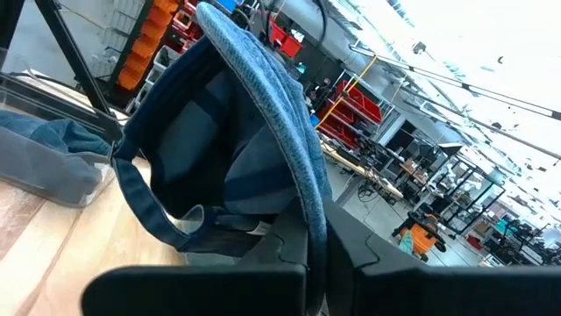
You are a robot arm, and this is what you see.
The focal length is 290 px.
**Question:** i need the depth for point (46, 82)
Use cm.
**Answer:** approximately 61.1 cm

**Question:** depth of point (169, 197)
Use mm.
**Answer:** approximately 151 mm

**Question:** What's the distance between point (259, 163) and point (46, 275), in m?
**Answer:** approximately 0.347 m

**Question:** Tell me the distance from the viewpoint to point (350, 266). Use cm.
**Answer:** approximately 6.1 cm

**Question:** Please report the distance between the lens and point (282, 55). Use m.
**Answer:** approximately 2.222 m

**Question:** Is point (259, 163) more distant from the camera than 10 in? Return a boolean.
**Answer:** false

